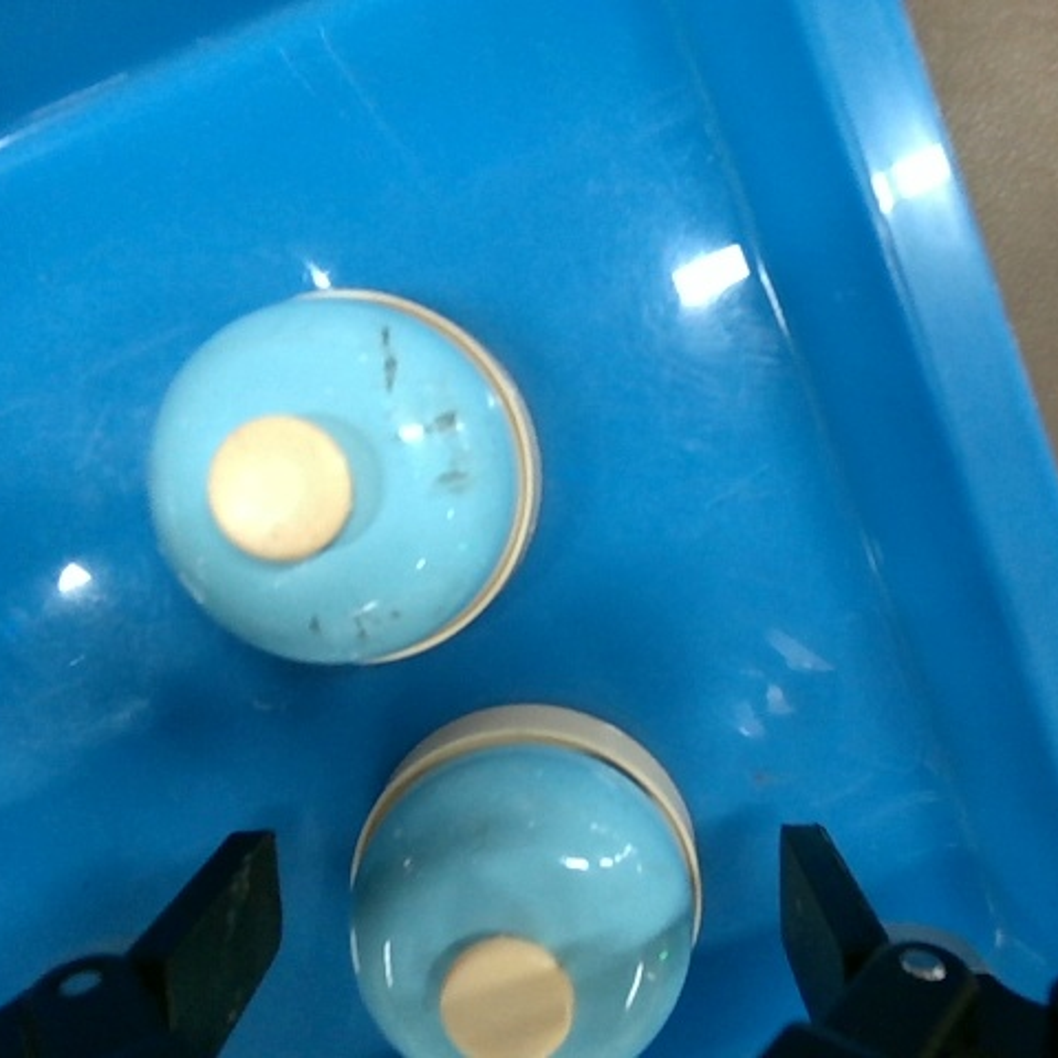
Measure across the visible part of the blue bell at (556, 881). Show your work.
Real span ~ 6.0 cm
Edges: (351, 881), (699, 881)
Span in pixels = 699 - 351 = 348 px
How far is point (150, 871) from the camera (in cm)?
17.1
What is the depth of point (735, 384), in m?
0.157
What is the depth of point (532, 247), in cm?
15.6
